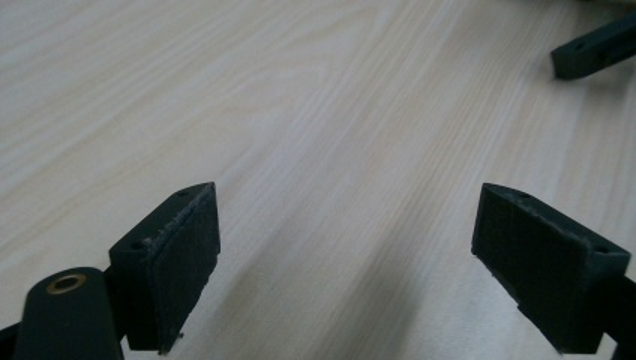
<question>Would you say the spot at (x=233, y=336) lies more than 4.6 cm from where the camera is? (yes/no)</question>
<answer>yes</answer>
